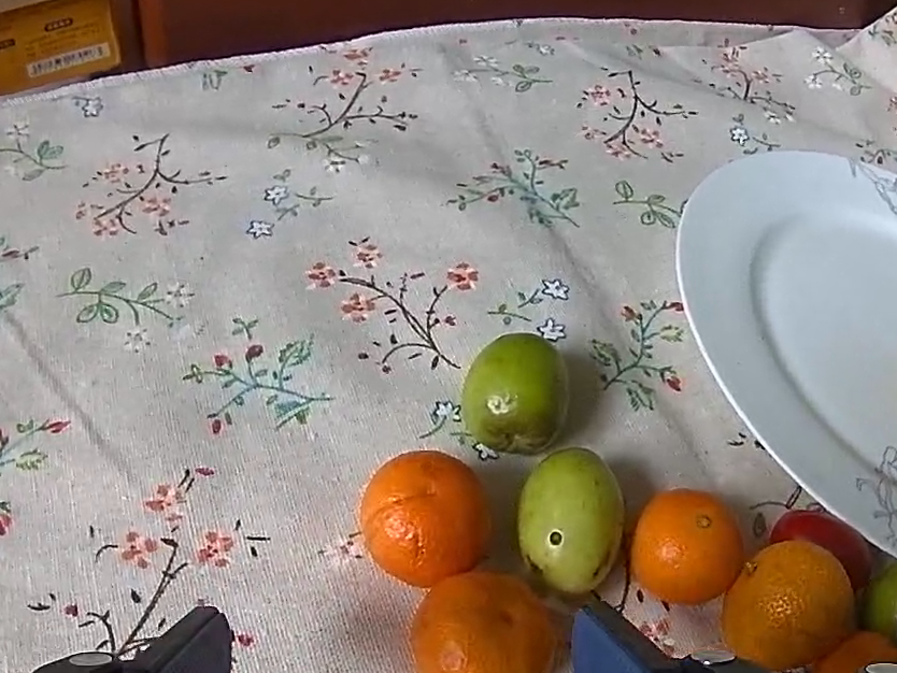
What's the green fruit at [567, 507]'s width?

2.6 cm

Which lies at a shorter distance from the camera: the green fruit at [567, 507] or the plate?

the green fruit

